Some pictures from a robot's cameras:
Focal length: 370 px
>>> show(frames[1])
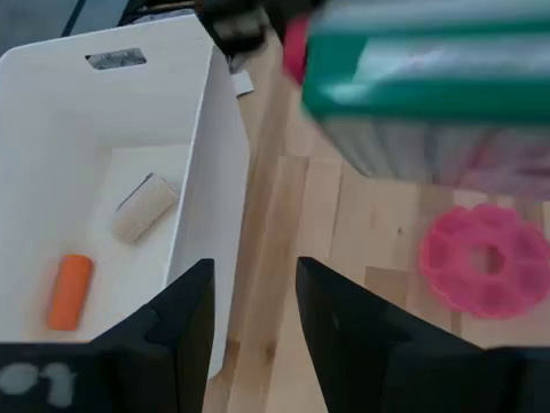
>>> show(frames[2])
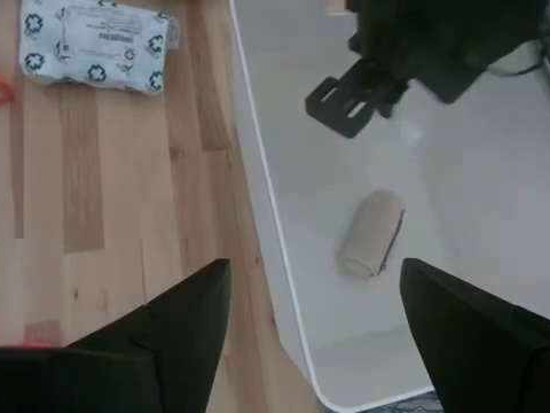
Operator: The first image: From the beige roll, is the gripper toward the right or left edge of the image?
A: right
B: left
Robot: A
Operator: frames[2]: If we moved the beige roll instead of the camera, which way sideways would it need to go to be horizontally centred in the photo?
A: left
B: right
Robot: A
